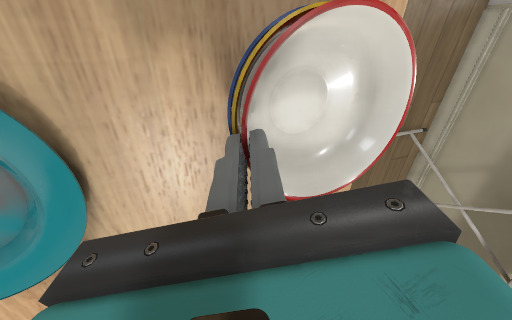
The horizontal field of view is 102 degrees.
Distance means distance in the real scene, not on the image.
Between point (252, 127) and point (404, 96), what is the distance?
0.421 feet

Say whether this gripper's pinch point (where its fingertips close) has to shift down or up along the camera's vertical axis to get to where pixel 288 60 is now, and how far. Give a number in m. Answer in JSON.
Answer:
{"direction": "up", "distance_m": 0.069}

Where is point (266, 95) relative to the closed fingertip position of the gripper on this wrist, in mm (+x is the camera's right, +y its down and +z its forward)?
(15, -43, 27)

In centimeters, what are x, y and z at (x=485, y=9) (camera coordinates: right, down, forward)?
(136.6, -89.6, 124.2)

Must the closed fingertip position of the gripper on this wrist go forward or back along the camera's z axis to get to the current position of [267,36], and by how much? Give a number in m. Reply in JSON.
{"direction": "back", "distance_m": 0.024}

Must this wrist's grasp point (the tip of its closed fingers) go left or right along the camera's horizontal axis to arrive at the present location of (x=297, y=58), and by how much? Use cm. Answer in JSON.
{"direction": "right", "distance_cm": 4.0}

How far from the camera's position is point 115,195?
8.69 inches

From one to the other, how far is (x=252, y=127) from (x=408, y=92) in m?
0.130

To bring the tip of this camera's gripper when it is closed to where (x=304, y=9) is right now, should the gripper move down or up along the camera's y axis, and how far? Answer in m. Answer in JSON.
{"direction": "up", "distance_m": 0.081}

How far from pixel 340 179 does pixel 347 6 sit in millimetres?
137

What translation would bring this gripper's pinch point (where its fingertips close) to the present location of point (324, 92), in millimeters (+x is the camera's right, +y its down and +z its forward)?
(72, -54, 50)

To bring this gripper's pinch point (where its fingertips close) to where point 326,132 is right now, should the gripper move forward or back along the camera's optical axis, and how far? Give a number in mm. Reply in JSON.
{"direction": "forward", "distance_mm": 66}

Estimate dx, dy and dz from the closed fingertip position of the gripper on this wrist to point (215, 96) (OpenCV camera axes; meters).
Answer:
(-0.035, -0.051, 0.055)

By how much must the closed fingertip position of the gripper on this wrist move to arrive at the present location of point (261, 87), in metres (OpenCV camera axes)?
(0.010, -0.047, 0.017)

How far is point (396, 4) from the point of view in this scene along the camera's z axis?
0.227m

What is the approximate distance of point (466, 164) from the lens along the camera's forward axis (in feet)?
4.748

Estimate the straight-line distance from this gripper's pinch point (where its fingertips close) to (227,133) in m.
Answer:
0.085

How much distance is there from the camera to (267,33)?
0.128 metres

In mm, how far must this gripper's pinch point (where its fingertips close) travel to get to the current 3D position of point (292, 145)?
74

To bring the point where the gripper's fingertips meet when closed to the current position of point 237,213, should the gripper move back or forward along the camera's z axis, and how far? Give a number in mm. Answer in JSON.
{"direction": "back", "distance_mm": 85}
